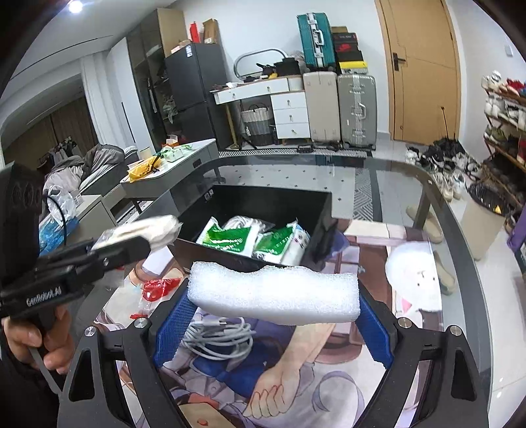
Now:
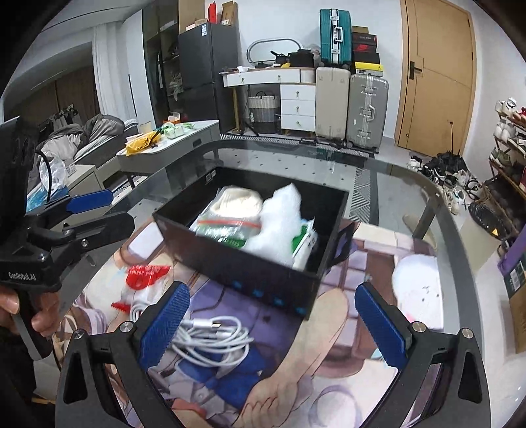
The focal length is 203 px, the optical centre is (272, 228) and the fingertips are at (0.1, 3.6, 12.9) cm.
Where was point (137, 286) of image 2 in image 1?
[152, 298]
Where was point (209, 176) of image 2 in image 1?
[207, 195]
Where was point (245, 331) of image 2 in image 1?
[248, 325]
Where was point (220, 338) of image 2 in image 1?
[227, 334]
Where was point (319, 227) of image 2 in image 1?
[308, 228]
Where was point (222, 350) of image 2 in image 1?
[228, 343]
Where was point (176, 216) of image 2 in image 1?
[182, 234]
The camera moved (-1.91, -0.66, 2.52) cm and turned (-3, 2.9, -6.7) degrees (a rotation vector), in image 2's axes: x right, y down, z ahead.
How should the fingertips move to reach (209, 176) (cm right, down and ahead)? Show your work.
Same point in image 1: (207, 195)
Lens distortion: small
With the camera's turn undone = (207, 195) rotated by (3, -2.9, 6.7) degrees = (200, 175)
Disparity in x = 200 - 209 = -9 px, too small to triangulate
Depth by eye ≈ 25.4 cm
Right of the camera ≈ -8.5 cm
Down from the camera ≈ -6.8 cm
From the fingertips = (right, down, depth) - fingertips = (-8.5, -6.8, 25.4) - (0.1, 3.6, 12.9) = (-8.6, -10.4, 12.5) cm
Between the fingers? no
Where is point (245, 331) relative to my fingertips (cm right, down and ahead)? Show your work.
Same point in image 1: (248, 325)
Lens distortion: large, but it has little effect on this depth
With the camera's turn undone = (248, 325) rotated by (3, -2.9, 6.7) degrees = (228, 309)
Disparity in y = 309 - 331 = -22 px
Pixels from centre = 309 - 228 = 81 px
Depth = (focal length · move down - pixels from centre · move ahead) / disparity = (203 · (-0.66) - 81 · 2.52) / (-22) = (-133.98 - 204.12) / (-22) = -338.1 / (-22) = 15.4 cm
Right of the camera ≈ -2.3 cm
Down from the camera ≈ 8.6 cm
From the fingertips = (right, down, depth) - fingertips = (-2.3, 8.6, 15.4) - (0.1, 3.6, 12.9) = (-2.4, 5.0, 2.5) cm
Between the fingers? no
